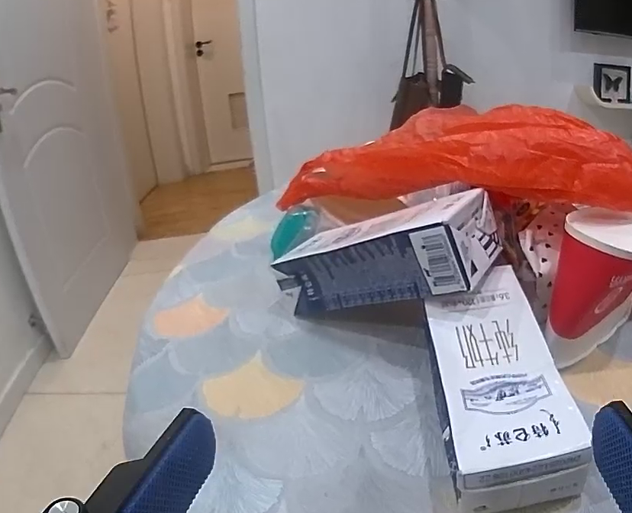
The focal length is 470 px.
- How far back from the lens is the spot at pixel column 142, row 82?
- 3.05 meters, roughly.
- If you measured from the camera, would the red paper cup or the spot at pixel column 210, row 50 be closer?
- The nearer one is the red paper cup.
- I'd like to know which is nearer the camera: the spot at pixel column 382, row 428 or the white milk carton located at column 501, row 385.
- Going with the white milk carton located at column 501, row 385.
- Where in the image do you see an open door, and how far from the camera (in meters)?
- column 40, row 82, 1.50 meters
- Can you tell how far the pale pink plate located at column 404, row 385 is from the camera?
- I'd need a view that shows the pale pink plate, and this one doesn't.
